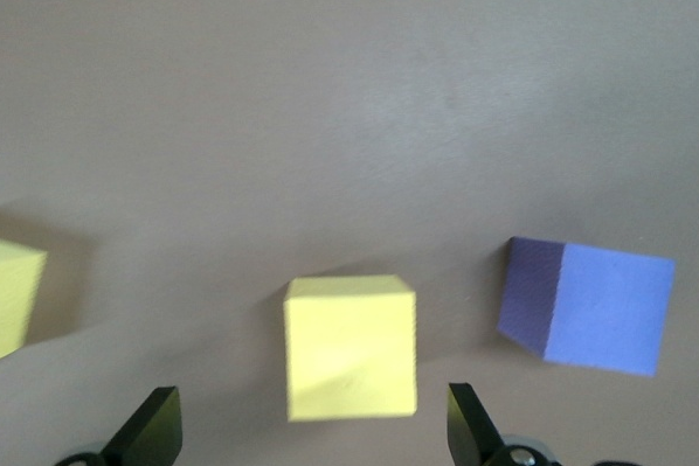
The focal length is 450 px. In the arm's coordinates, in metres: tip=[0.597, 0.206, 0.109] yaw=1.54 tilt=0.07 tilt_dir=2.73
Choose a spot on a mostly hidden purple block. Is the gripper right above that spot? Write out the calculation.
Mostly hidden purple block: pixel (586, 303)
Spot straight below the gripper: (317, 347)
Error right in the image: about 0.133 m
Error up in the image: about 0.018 m
Image right, in the arm's axes = (cos(yaw), sin(yaw)) = (cos(1.54), sin(1.54)) = (0.031, 1.000)
Image up, in the arm's axes = (-sin(yaw), cos(yaw)) = (-1.000, 0.031)
Move = error right * image right + error up * image up = 0.133 * (0.031, 1.000) + 0.018 * (-1.000, 0.031) = (-0.014, 0.134) m
Goal = tip + move = (0.597, 0.206) + (-0.014, 0.134) = (0.583, 0.340) m
Distance to move = sqrt((-0.014)^2 + 0.134^2) = 0.135 m
Lined up (within 0.02 m)? 0.135 >= 0.02, so no
